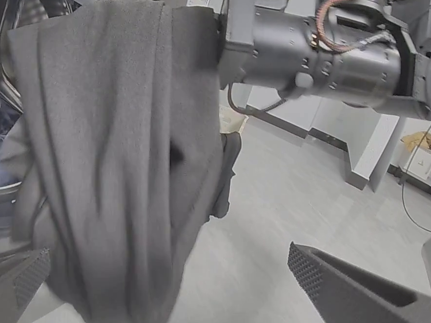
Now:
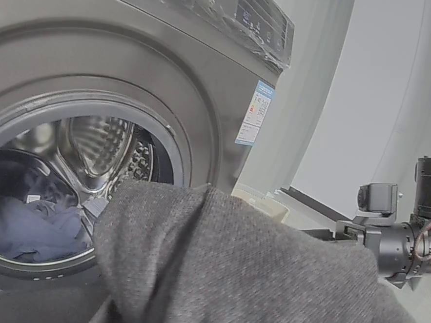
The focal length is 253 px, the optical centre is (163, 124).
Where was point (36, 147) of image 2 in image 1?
out of view
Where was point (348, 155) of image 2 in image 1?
hidden
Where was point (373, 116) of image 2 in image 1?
hidden
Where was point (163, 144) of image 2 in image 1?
hidden
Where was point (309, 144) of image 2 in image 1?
hidden
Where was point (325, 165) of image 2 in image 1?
hidden
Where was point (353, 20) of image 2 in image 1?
out of view
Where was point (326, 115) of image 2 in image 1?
hidden
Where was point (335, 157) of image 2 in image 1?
hidden
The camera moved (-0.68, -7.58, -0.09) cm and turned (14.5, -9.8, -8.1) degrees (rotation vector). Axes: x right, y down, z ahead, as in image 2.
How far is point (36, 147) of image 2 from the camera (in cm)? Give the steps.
Match in image 1: out of view, so can't triangulate
Depth by eye ~ 50.7 cm
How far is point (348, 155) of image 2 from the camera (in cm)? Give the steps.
Match in image 1: hidden, so can't triangulate
Depth by eye ~ 204.4 cm
